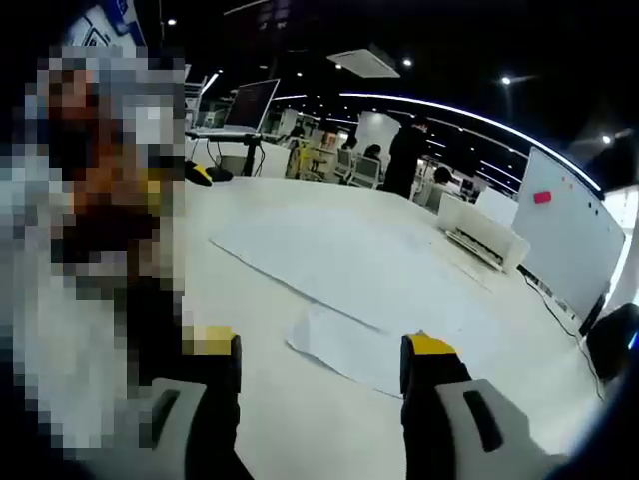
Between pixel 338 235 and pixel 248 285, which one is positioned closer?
pixel 248 285

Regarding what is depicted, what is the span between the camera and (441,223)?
771mm

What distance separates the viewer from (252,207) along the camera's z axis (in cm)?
43.8

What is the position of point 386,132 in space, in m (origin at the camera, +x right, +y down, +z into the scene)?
(1.840, -3.042, 5.033)

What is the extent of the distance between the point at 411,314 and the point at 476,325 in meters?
0.142

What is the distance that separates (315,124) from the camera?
4.859m

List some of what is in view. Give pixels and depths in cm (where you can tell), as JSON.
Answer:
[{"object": "whiteboard", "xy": [569, 235]}, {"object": "white printer", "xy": [479, 232], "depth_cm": 63.8}, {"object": "table", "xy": [300, 420], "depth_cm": 11.4}]

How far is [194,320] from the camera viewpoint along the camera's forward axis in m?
0.163

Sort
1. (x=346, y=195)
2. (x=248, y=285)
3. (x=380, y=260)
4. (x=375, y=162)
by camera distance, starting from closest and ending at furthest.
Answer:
(x=248, y=285) < (x=380, y=260) < (x=346, y=195) < (x=375, y=162)

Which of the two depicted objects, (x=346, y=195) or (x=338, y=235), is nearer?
(x=338, y=235)

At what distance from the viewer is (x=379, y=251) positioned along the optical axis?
41.1 cm

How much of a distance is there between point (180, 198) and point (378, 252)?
16.32 inches

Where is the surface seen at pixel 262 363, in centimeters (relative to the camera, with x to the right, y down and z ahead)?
(-4.9, 10.1, 15.2)

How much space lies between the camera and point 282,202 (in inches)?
20.30

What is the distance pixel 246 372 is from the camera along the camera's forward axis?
0.139 m

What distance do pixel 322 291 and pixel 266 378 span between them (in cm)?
13.7

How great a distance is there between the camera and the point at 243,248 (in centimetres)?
29.4

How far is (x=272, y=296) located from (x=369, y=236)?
30.2 centimetres
